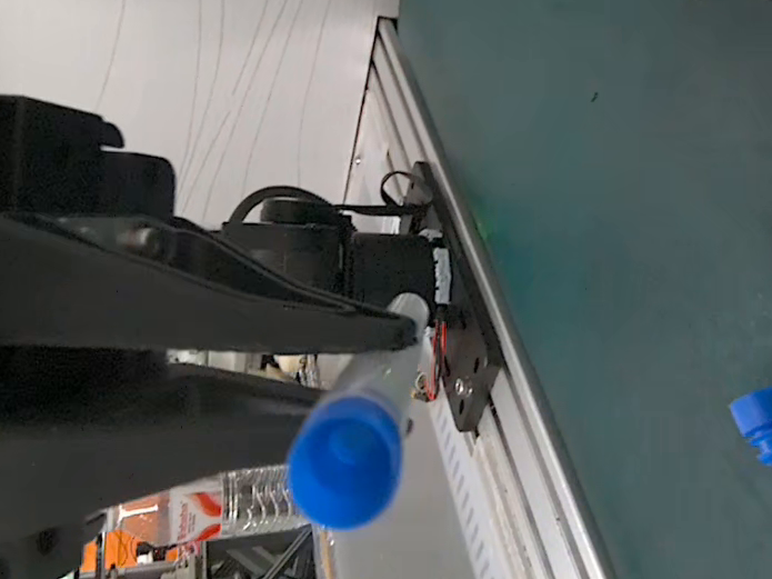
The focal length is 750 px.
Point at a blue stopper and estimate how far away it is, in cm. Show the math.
Position in the image: (347, 448)
Endpoints: (287, 462), (401, 462)
Span in the image = 401 − 287 = 114 px
True span ≈ 1.5 cm
Distance = focal length × true span ÷ span in the image = 750 × 1.5 ÷ 114 = 9.9 cm
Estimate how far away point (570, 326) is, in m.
0.368
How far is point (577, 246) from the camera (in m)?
0.365
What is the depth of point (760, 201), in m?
0.254
